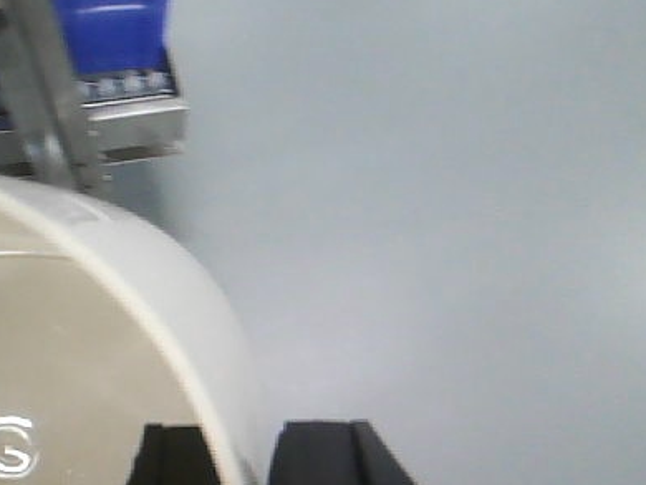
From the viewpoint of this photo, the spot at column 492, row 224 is one hundred thirty-three centimetres away.
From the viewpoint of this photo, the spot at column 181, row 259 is fourteen centimetres away.
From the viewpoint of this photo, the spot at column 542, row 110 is one hundred forty-four centimetres away.
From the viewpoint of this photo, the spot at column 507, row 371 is one hundred twenty-two centimetres away.
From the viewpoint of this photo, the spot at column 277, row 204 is one hundred thirty centimetres away.
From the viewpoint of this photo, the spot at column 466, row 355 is one hundred twenty-three centimetres away.
